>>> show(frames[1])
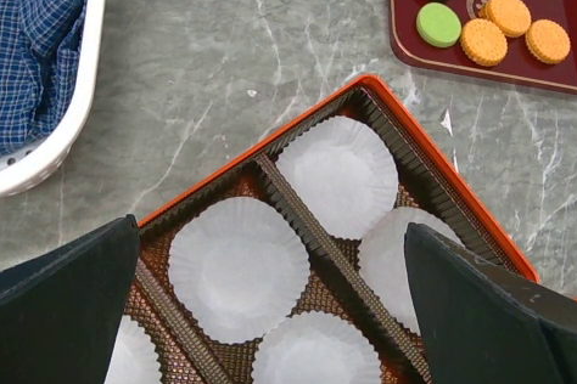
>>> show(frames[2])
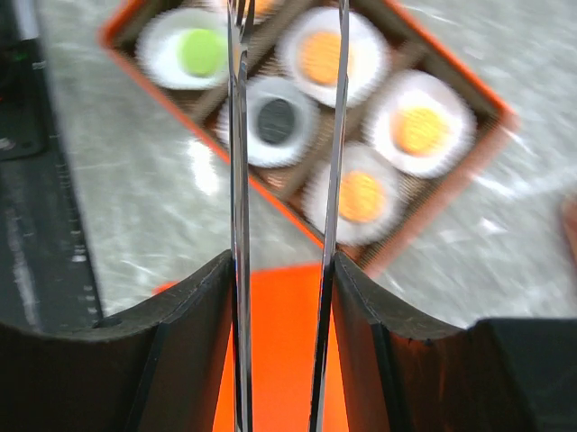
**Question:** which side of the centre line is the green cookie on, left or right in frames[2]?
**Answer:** Left

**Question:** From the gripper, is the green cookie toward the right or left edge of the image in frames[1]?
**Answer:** Right

